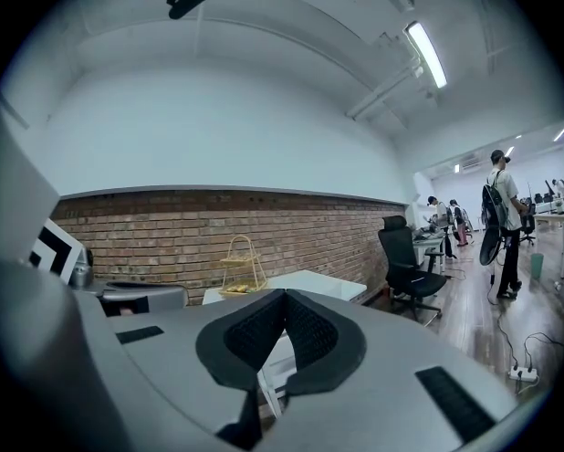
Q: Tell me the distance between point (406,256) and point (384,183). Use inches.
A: 46.6 inches
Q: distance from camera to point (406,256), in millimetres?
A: 1267 millimetres
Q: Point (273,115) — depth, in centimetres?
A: 108.9 centimetres
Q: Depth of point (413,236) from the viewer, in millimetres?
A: 1685 millimetres
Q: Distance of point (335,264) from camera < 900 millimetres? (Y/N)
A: N
